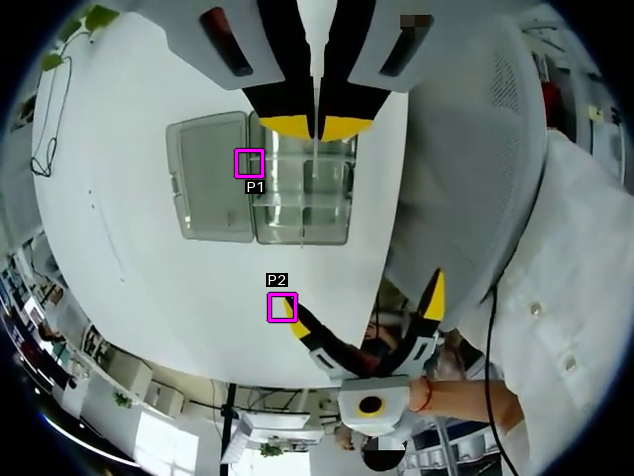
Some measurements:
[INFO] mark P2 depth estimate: 37.7 cm
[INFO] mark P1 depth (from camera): 21.1 cm
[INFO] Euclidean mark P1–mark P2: 27.4 cm
